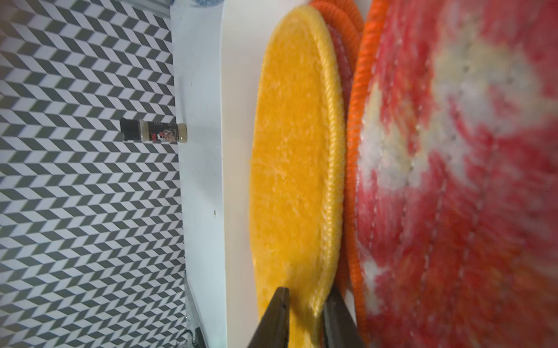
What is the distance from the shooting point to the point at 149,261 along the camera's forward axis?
22.85 inches

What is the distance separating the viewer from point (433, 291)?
6.0cm

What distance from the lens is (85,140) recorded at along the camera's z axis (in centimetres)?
44.6

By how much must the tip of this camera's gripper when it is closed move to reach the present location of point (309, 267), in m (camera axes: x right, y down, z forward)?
(0.006, -0.018, -0.016)

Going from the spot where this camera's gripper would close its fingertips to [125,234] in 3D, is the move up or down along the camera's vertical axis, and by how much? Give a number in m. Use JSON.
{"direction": "down", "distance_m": 0.085}

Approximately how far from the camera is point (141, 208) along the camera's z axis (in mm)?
541

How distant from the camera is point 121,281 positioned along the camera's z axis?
54.6 cm

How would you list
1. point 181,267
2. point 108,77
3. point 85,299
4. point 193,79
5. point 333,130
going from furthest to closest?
point 181,267, point 85,299, point 108,77, point 193,79, point 333,130

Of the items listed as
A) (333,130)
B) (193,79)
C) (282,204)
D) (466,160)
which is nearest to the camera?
(466,160)

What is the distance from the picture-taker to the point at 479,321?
0.054m

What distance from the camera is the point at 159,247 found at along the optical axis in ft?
1.940

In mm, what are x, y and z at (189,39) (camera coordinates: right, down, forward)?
(-190, -245, 360)

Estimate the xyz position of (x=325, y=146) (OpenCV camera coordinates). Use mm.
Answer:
(13, -12, 73)

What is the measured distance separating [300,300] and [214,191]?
0.271 meters

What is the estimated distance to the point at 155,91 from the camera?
1.662 feet

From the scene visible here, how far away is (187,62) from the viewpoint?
0.386 m

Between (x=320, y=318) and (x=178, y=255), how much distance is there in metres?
0.697

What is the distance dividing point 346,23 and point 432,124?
0.171 ft

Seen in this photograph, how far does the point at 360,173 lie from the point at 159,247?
0.701 m

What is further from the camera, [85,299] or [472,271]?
[85,299]

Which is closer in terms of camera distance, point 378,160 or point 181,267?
point 378,160

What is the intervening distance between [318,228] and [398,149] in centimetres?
3.8

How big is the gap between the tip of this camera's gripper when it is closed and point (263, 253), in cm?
2.6

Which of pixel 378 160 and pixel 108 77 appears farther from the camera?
pixel 108 77

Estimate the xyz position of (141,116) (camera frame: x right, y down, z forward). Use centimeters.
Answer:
(-38.9, -15.5, 49.8)

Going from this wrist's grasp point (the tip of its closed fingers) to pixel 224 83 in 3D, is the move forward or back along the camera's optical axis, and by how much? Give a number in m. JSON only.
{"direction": "forward", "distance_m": 0.019}

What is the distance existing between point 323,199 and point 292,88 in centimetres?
5.0
